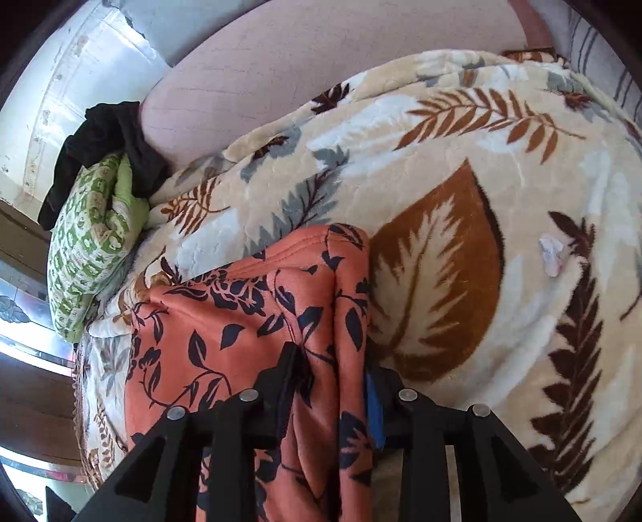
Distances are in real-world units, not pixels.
* **est. distance the point at [281, 73] to the point at [435, 334]:** 33.5 centimeters
* **true distance the point at [425, 304] to the point at [259, 398]:** 11.4 centimeters
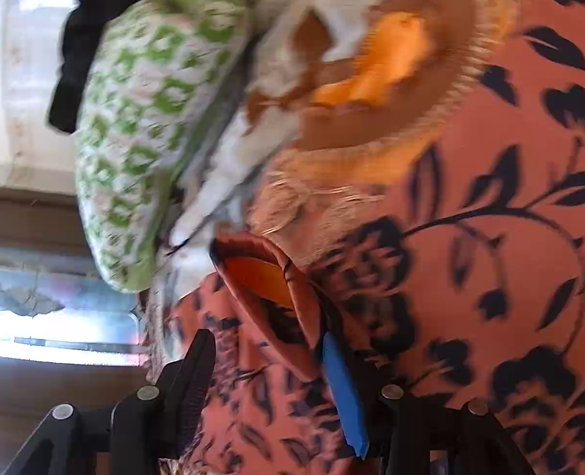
* **est. distance the point at [243, 12] to the point at [112, 361]:** 93.4 centimeters
* **true distance the point at [102, 214] to the point at [420, 200]:** 39.8 centimeters
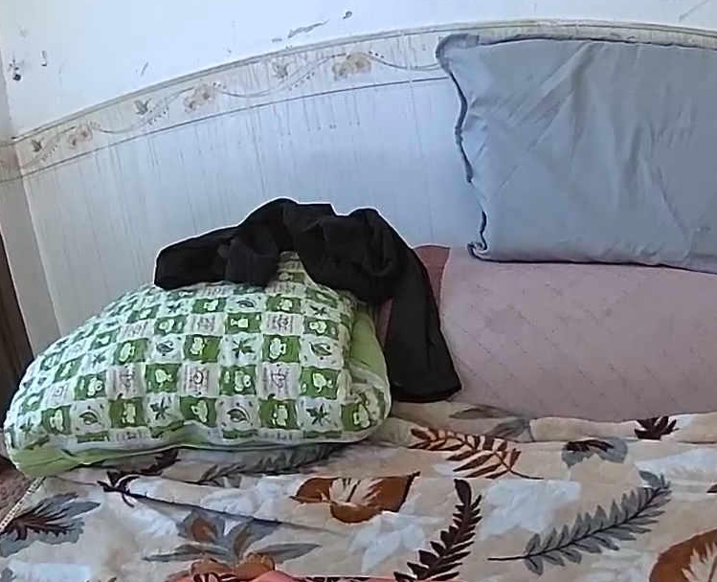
* **est. distance the point at [423, 46] to the point at [305, 548]:** 82.8 centimeters
* **true distance the point at [460, 538] to the point at [8, 11]:** 143.5 centimeters
